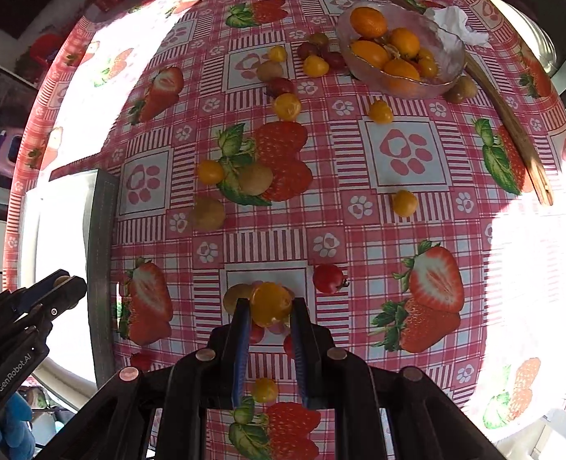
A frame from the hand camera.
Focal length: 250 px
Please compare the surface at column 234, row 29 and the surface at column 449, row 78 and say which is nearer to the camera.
the surface at column 449, row 78
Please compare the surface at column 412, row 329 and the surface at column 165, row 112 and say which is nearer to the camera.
the surface at column 412, row 329
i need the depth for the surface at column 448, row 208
about 17.7 centimeters
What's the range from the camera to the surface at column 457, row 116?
about 18.6 centimeters
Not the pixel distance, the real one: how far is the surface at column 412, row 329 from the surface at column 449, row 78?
about 22.5 centimeters
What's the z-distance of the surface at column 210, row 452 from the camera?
about 17.1 centimeters
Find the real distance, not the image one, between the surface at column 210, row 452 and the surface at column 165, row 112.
about 36.5 centimeters
